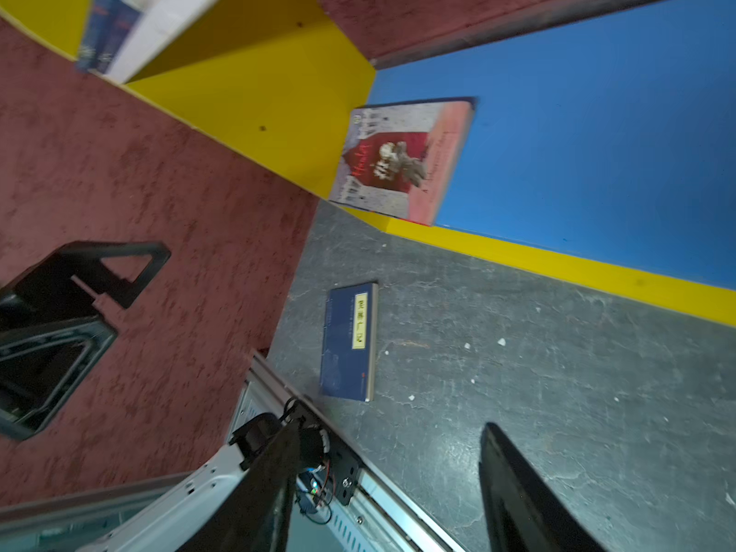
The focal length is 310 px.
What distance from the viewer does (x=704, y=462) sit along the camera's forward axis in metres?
0.260

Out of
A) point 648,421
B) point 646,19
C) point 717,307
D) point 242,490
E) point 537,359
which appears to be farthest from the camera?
point 537,359

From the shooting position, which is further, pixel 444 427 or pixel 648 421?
pixel 444 427

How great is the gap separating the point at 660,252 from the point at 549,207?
0.081 meters

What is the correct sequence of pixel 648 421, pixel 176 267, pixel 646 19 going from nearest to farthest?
1. pixel 646 19
2. pixel 648 421
3. pixel 176 267

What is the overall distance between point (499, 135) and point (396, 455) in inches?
16.72

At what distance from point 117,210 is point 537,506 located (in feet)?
2.302

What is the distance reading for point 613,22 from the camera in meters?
0.248

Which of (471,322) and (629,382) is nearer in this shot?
(629,382)

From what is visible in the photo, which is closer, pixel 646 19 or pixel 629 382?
pixel 646 19

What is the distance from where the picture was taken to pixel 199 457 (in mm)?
766

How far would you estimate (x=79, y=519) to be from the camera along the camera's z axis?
608mm

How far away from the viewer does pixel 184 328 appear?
67.9 centimetres

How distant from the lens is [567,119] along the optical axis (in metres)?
0.259

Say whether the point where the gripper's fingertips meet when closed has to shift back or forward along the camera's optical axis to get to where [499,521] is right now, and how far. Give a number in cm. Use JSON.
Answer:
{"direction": "back", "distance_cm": 2.1}

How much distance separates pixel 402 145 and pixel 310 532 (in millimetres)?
596

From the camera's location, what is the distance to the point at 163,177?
594 millimetres

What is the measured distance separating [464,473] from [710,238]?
0.345 meters

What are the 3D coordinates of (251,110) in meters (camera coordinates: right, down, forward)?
(-0.137, -0.185, 0.373)

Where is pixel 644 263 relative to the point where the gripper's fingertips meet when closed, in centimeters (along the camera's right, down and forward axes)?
(19.0, -5.7, 11.1)

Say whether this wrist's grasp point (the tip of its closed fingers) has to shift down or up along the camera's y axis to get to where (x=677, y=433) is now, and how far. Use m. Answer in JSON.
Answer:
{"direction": "down", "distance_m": 0.088}

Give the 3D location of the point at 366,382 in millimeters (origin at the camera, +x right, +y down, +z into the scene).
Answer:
(-1, 164, 516)

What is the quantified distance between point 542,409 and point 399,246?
31.3cm

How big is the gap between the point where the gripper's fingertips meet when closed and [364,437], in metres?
0.462

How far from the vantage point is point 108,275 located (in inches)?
11.49

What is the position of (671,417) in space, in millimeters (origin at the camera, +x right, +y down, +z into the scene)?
(286, 124, 279)

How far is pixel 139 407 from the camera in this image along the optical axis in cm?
65.8
